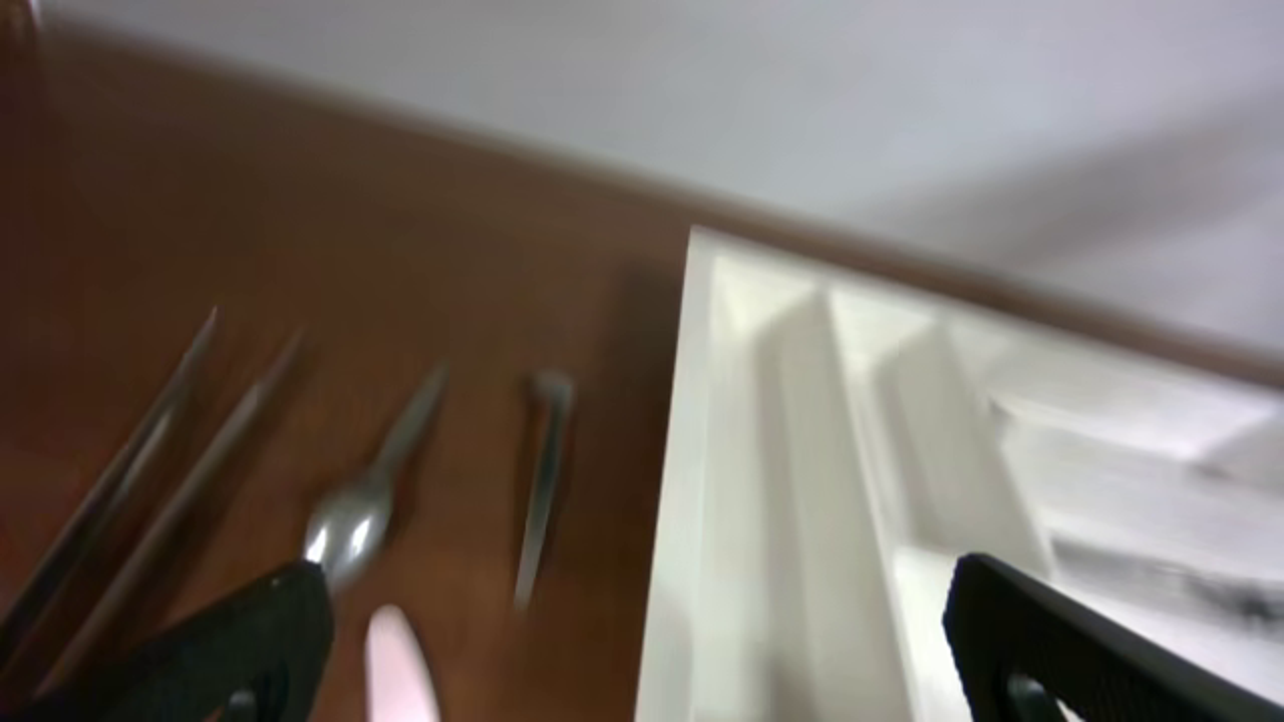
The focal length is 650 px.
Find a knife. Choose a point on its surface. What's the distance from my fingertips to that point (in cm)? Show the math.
Where the fingertips would meet: pixel (638, 593), depth ~ 9.5 cm
Knife: pixel (398, 692), depth ~ 22.0 cm
Forward = object depth - fingertip depth = 22.0 - 9.5 = 12.5 cm
Right of the fingertips ~ -8.3 cm
Down from the fingertips ~ 7.9 cm
Straight-line distance = sqrt(forward**2 + right**2 + down**2) = sqrt(12.5**2 + (-8.3)**2 + 7.9**2) = 17.0 cm
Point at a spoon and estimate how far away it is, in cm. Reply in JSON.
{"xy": [354, 510], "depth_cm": 25.4}
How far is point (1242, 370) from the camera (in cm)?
60.4
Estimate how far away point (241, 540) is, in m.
0.246
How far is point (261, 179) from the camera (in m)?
0.437
